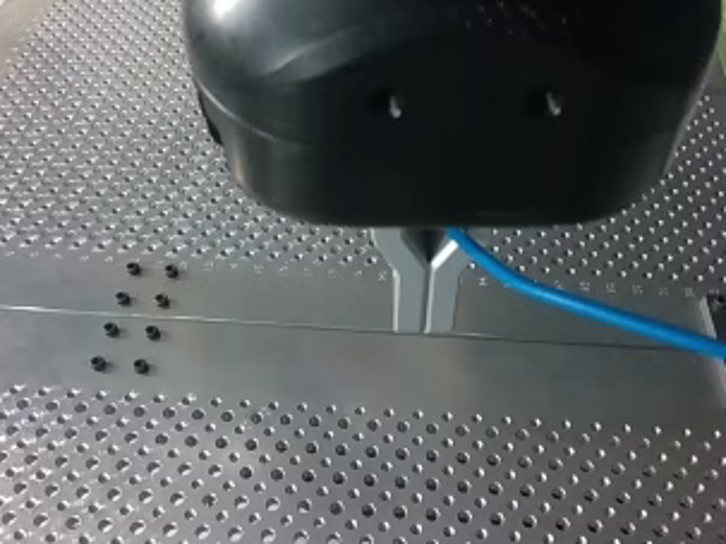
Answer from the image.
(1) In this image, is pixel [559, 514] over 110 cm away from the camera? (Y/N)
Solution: N
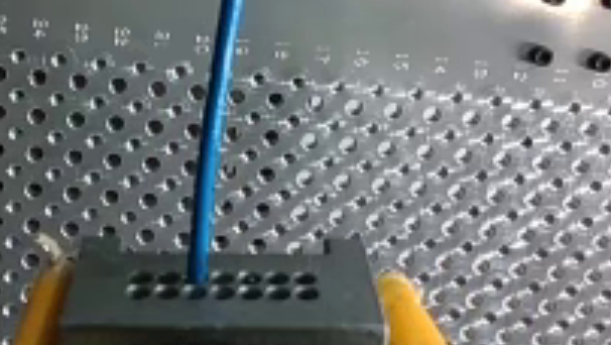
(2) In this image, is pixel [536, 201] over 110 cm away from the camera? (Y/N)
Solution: N
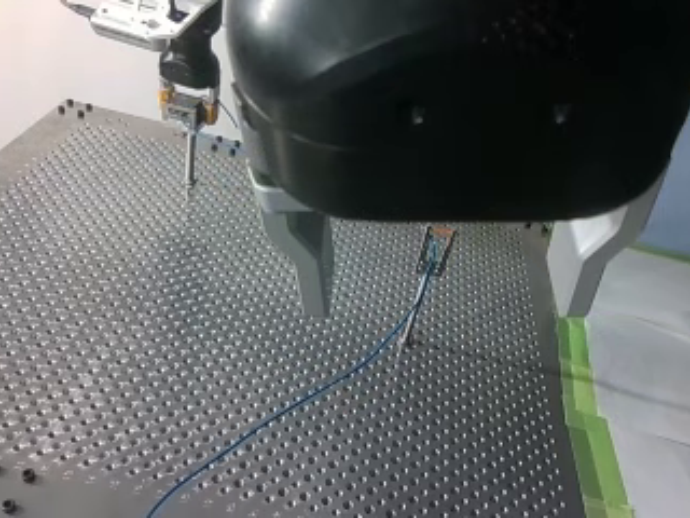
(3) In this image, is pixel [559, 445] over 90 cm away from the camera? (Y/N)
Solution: N
